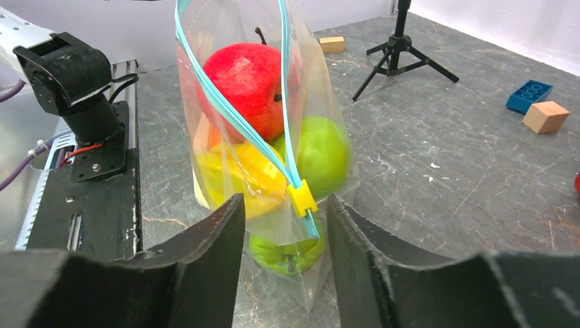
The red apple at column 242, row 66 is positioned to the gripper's left.
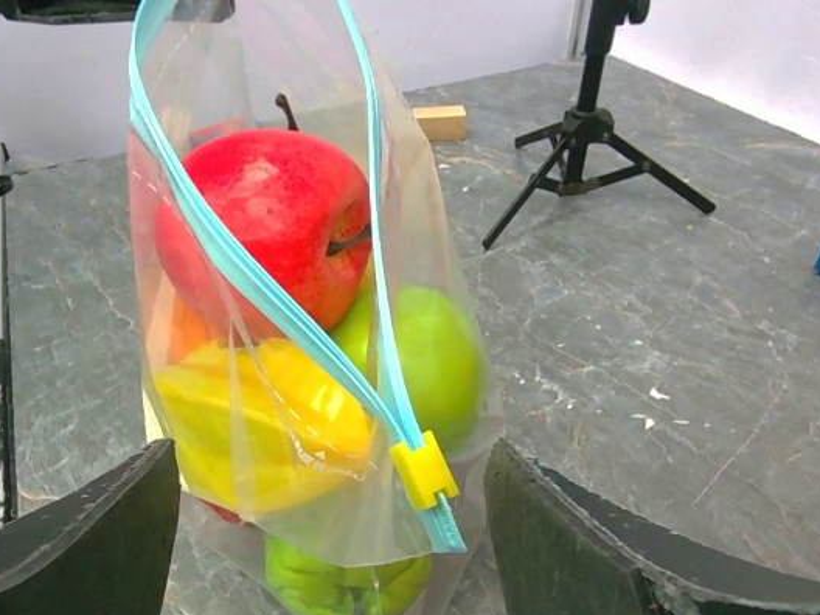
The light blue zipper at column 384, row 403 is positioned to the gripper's right.
